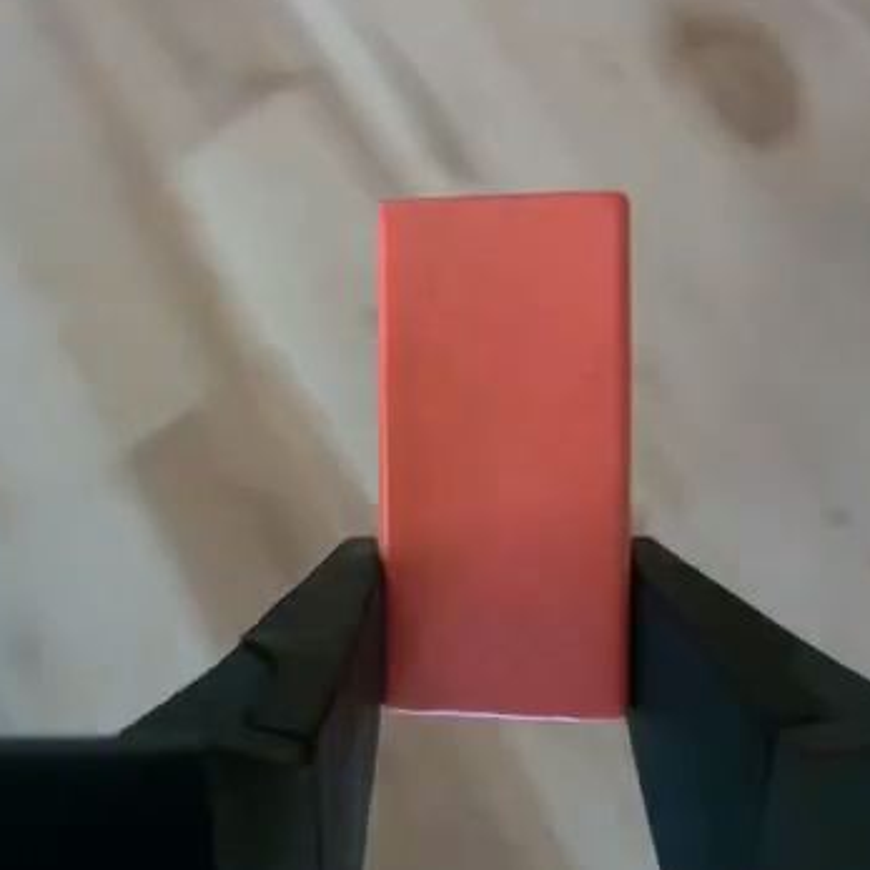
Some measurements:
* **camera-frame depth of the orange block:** 9.5 centimeters
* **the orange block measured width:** 2.9 centimeters
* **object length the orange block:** 6.0 centimeters
